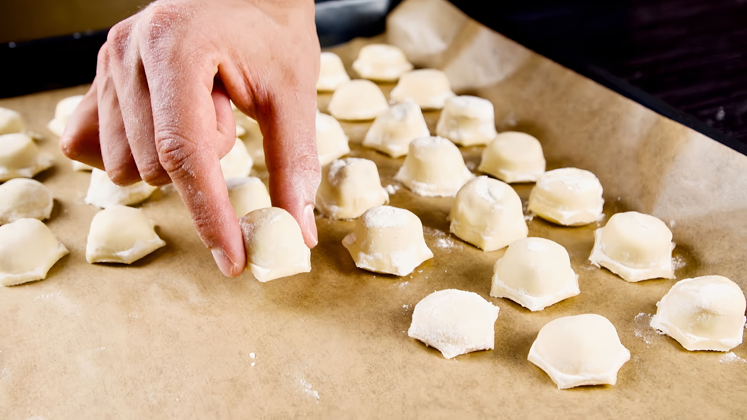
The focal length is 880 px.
What's the end-to-end length of the pelmeni dumpling at <579, 351>? In inches, please. Leave out the unit. 1.4
